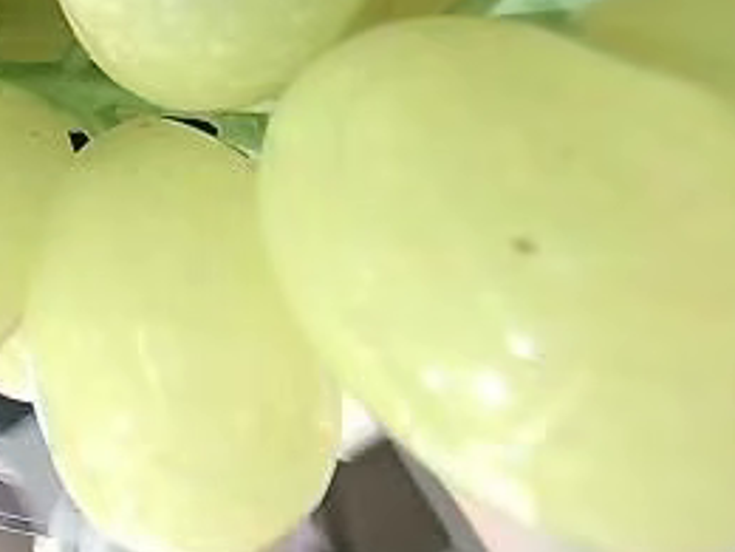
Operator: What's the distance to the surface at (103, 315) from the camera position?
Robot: 3.0 in
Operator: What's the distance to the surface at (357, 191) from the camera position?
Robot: 2.7 in
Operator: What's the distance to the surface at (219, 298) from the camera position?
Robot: 3.1 in
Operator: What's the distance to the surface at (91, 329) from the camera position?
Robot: 3.1 in
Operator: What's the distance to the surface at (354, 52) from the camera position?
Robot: 2.8 in
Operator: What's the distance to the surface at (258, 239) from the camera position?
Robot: 3.1 in
